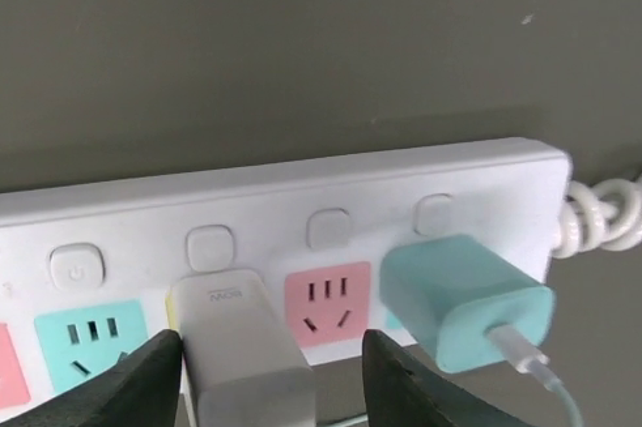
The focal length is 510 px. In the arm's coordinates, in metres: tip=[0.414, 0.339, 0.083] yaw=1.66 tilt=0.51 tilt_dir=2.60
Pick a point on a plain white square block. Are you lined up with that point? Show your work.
Plain white square block: at (247, 397)
Spot straight below the gripper: (272, 340)
Gap right in the picture ≈ -0.013 m
Gap up in the picture ≈ 0.000 m
Picture right, in the arm's axes = (cos(yaw), sin(yaw)) = (cos(1.66), sin(1.66)) = (-0.089, 0.996)
Picture up, in the arm's axes = (-sin(yaw), cos(yaw)) = (-0.996, -0.089)
Move = gap right · picture right + gap up · picture up = -0.013 · (-0.089, 0.996) + 0.000 · (-0.996, -0.089) = (0.001, -0.013) m
Target = tip + move = (0.414, 0.339) + (0.001, -0.013) = (0.415, 0.326) m
Distance to move = √(0.001² + (-0.013)²) = 0.013 m
Lined up (within 0.02 m)? 0.013 < 0.02, so yes
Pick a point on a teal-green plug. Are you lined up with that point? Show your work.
Teal-green plug: at (464, 302)
Spot straight below the gripper: (272, 340)
Gap right in the picture ≈ 0.060 m
Gap up in the picture ≈ 0.007 m
Picture right, in the arm's axes = (cos(yaw), sin(yaw)) = (cos(1.66), sin(1.66)) = (-0.089, 0.996)
Picture up, in the arm's axes = (-sin(yaw), cos(yaw)) = (-0.996, -0.089)
Move = gap right · picture right + gap up · picture up = 0.060 · (-0.089, 0.996) + 0.007 · (-0.996, -0.089) = (-0.012, 0.059) m
Target = tip + move = (0.414, 0.339) + (-0.012, 0.059) = (0.402, 0.398) m
Distance to move = √((-0.012)² + 0.059²) = 0.060 m
Lined up (within 0.02 m)? 0.060 ≥ 0.02, so no
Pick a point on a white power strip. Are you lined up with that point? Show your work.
White power strip: at (128, 222)
Spot straight below the gripper: (272, 340)
Gap right in the picture ≈ -0.035 m
Gap up in the picture ≈ 0.027 m
Picture right, in the arm's axes = (cos(yaw), sin(yaw)) = (cos(1.66), sin(1.66)) = (-0.089, 0.996)
Picture up, in the arm's axes = (-sin(yaw), cos(yaw)) = (-0.996, -0.089)
Move = gap right · picture right + gap up · picture up = -0.035 · (-0.089, 0.996) + 0.027 · (-0.996, -0.089) = (-0.024, -0.037) m
Target = tip + move = (0.414, 0.339) + (-0.024, -0.037) = (0.390, 0.302) m
Distance to move = √((-0.024)² + (-0.037)²) = 0.044 m
Lined up (within 0.02 m)? 0.044 ≥ 0.02, so no
